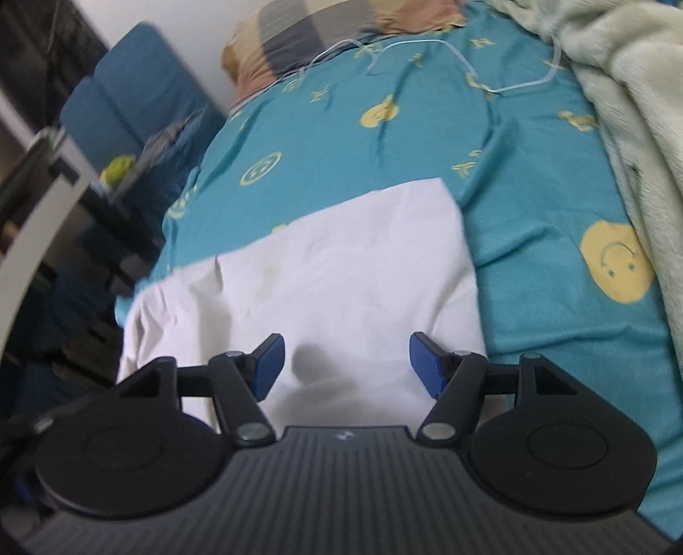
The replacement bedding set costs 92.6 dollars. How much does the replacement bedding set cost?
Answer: 92.6 dollars
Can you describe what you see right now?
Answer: I see a white cloth in front of my gripper on a bed with a teal smiley-print sheet, with a checked pillow, a white cable and a fluffy blanket further back and a blue chair off to the left.
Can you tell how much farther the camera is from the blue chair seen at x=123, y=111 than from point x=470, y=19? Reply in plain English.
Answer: The gap is 44.4 centimetres.
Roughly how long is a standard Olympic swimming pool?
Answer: An Olympic swimming pool is 50 metres long.
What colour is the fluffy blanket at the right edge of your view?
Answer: The fluffy blanket is cream.
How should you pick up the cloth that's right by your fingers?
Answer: Pinch a fold gently and lift slowly.
